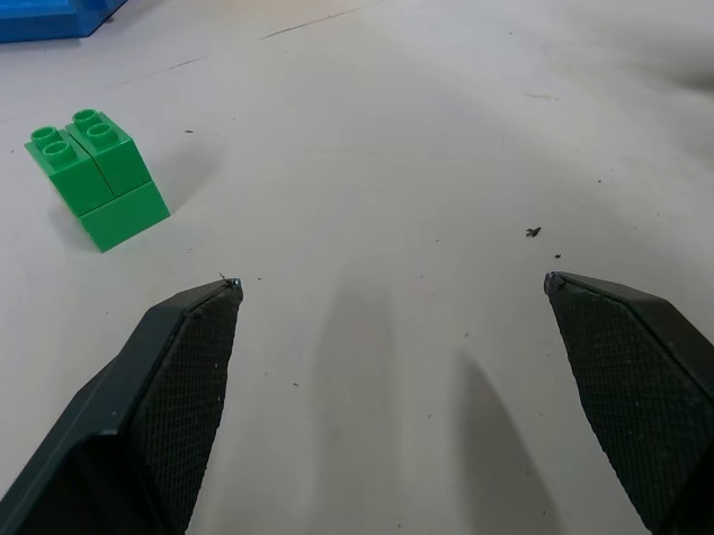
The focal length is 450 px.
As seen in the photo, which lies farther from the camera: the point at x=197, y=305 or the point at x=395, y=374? The point at x=395, y=374
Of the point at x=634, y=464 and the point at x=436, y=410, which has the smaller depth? The point at x=634, y=464
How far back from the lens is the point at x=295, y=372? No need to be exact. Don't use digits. Thirteen centimetres
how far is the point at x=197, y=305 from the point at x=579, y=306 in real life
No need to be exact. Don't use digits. Seven centimetres
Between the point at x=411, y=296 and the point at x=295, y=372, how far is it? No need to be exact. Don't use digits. Five centimetres
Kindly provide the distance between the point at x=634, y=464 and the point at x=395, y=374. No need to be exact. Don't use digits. Seven centimetres
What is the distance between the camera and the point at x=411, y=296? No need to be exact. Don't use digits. Fifteen centimetres
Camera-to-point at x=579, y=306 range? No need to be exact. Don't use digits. Nine centimetres
